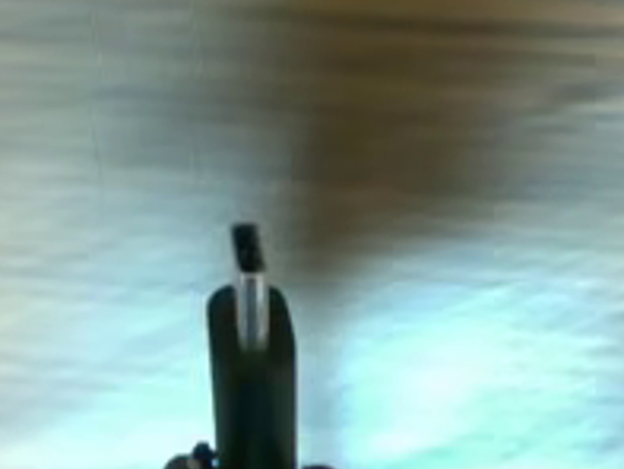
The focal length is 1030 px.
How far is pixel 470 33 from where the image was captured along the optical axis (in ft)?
0.379

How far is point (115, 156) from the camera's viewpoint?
0.127 meters

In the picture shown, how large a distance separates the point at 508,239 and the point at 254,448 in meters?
0.048

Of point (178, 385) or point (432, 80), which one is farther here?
point (178, 385)

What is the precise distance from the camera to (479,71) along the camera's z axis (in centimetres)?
11.7

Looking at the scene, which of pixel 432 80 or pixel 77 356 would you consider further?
pixel 77 356

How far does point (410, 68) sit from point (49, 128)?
45 mm

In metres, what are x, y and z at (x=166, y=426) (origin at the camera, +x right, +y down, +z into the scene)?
(-0.020, 0.026, 0.142)

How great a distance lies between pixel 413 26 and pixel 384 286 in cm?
3.3

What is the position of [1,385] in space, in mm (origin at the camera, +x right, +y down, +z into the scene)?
(-43, 20, 143)

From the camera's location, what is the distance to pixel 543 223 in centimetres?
12.4

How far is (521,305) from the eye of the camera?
0.128 m

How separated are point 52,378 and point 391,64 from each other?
0.064 m

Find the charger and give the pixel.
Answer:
(251, 362)

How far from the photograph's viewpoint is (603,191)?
121 mm

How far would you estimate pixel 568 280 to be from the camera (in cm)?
12.6

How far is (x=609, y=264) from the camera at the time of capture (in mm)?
125
